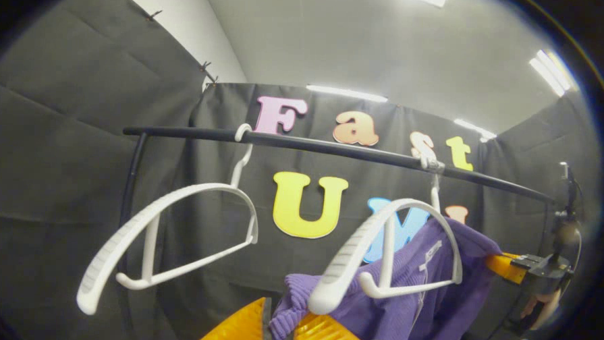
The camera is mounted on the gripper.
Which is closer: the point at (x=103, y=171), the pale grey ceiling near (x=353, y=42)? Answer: the point at (x=103, y=171)
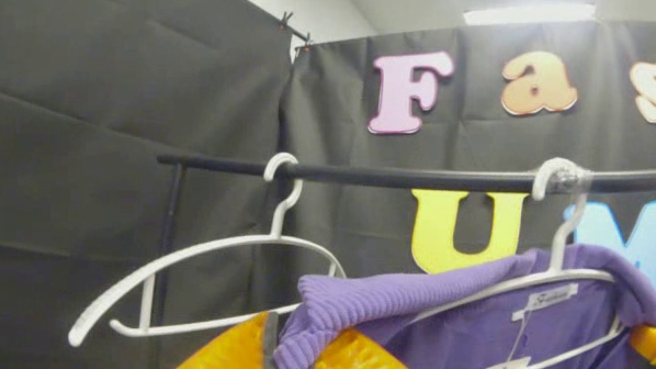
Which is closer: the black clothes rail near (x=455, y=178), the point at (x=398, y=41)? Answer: the black clothes rail near (x=455, y=178)
